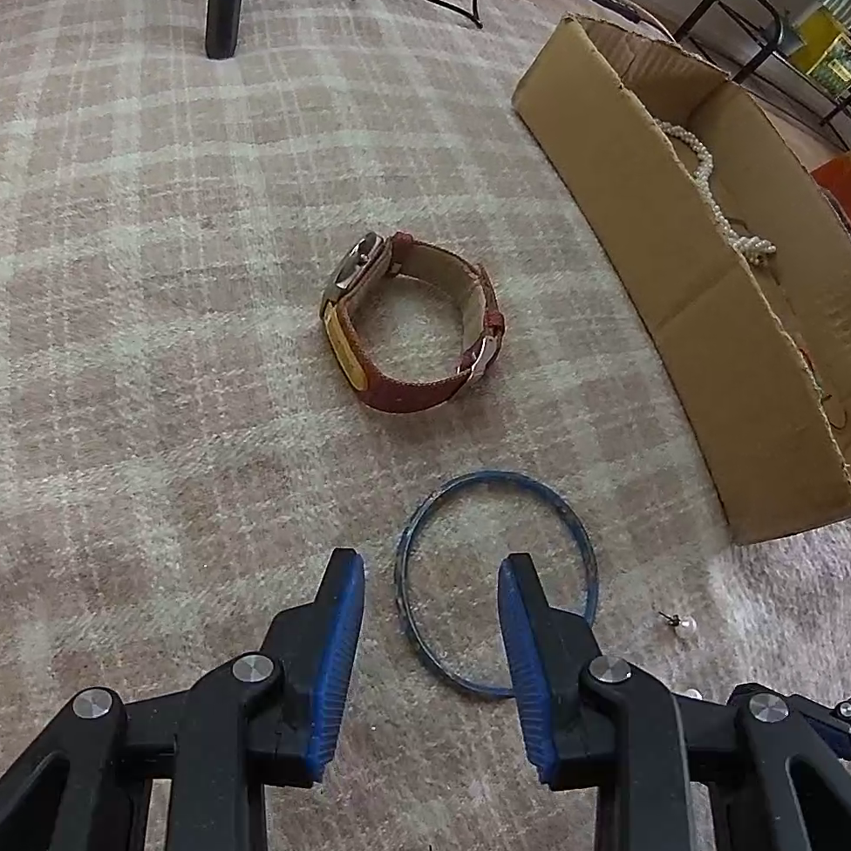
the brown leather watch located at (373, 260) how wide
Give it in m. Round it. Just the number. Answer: 0.05
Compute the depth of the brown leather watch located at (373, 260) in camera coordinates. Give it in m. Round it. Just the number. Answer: 0.16
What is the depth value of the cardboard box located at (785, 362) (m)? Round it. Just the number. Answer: 0.16
